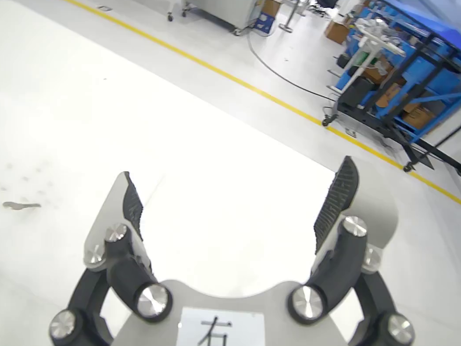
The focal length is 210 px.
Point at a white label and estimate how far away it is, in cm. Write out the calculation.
Position in the image: (209, 336)
Opposite edges: (177, 333), (264, 340)
Apparent size = sqrt((264 - 177)^2 + (340 - 333)^2) = 87 px
Actual size: about 2.1 cm
Depth = focal length * actual size / apparent size = 210 * 2.1 / 87 = 5.1 cm
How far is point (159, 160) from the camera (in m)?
0.333
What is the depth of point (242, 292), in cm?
24.9
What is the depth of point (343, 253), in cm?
7.0
